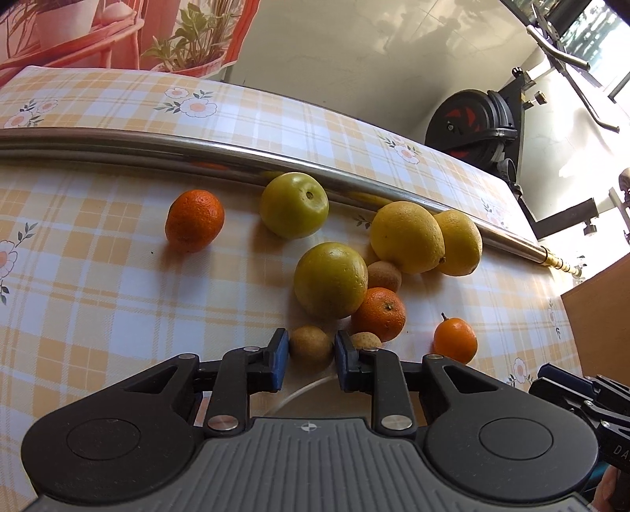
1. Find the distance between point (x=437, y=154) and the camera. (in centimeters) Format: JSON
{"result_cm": 41.6}
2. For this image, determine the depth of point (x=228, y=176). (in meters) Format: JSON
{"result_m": 0.211}
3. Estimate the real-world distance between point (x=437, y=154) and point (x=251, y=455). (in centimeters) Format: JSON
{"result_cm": 47.7}
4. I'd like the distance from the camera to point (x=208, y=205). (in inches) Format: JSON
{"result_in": 6.4}
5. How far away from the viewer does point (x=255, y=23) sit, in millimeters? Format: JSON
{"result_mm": 851}
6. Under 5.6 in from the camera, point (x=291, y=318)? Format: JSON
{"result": false}
